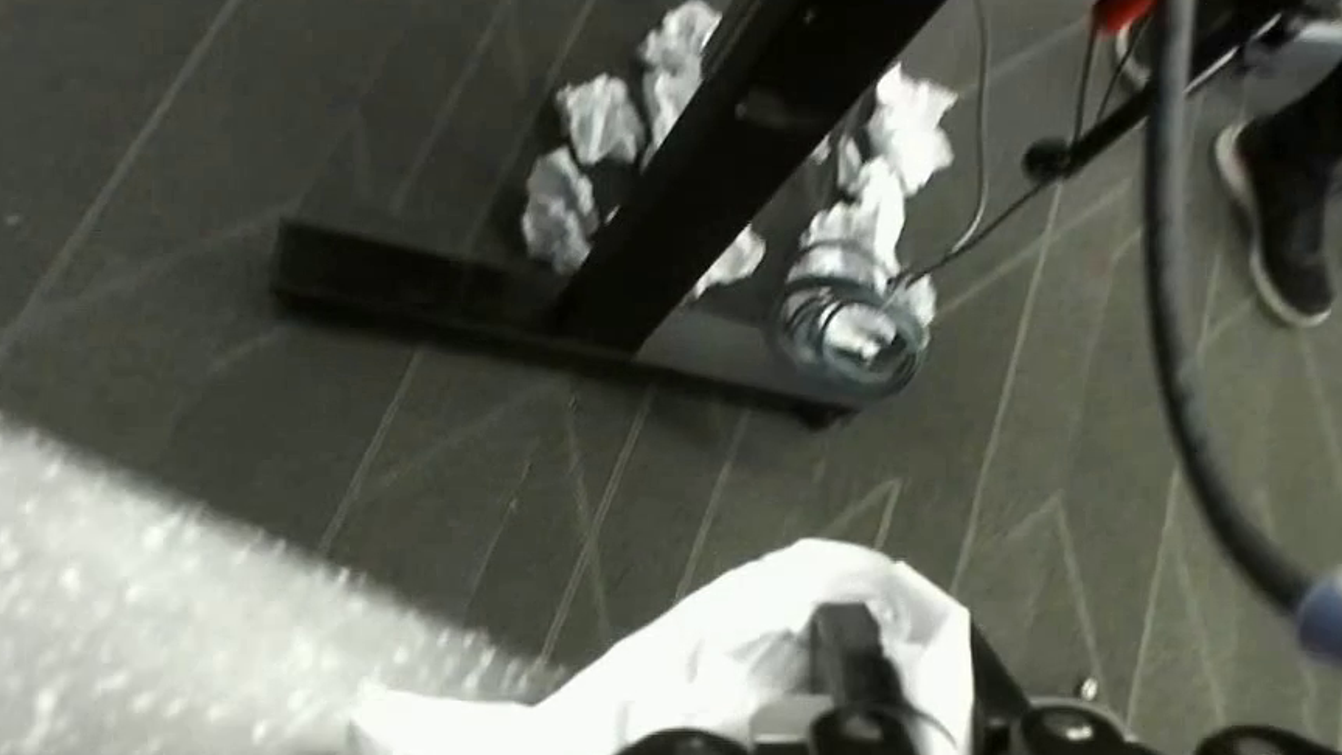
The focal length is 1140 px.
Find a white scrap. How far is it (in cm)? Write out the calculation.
Position in the image: (598, 112)
Edge pixels: (588, 80), (614, 159)
Apparent span = √((614 − 588)² + (159 − 80)²) = 83 px
Actual span ≈ 8.5 cm
Distance from the camera = focal length × actual span / apparent span = 1140 × 8.5 / 83 = 116.7 cm
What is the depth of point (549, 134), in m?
1.202
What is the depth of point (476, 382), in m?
1.110
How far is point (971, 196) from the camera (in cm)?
143.0
